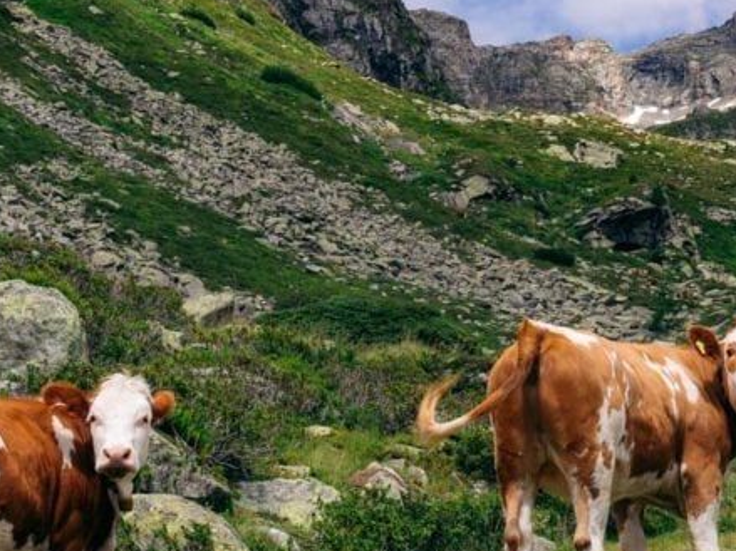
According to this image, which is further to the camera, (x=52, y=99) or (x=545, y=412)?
(x=52, y=99)

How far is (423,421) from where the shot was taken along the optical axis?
806cm

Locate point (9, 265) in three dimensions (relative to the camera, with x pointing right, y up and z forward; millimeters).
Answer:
(-6533, 164, 20817)

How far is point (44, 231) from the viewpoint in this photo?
3736 cm

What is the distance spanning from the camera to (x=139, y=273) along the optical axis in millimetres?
34770

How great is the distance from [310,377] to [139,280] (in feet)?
54.6

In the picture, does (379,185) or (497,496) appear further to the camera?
(379,185)

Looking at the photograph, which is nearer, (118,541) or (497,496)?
(118,541)

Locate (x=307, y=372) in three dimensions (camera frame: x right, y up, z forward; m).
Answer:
(-0.99, -1.65, 18.61)

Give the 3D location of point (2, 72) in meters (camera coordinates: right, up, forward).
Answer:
(-16.96, 9.44, 53.46)

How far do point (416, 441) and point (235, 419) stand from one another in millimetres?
3503

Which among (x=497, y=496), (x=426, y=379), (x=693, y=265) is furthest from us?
(x=693, y=265)

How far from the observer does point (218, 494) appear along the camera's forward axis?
39.1ft

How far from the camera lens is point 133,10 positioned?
76.1 metres

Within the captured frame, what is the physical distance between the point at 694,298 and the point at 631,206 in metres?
15.2

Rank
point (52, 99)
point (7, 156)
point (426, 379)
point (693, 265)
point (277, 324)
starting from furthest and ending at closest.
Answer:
point (693, 265), point (52, 99), point (7, 156), point (277, 324), point (426, 379)

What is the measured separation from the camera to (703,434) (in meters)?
8.53

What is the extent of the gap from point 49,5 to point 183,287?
40.6m

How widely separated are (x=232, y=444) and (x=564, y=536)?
412 cm

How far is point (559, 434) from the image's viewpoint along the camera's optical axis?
7873 mm

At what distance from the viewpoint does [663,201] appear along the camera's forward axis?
7196 cm

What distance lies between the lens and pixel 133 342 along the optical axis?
1707 cm

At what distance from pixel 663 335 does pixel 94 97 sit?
1219 inches
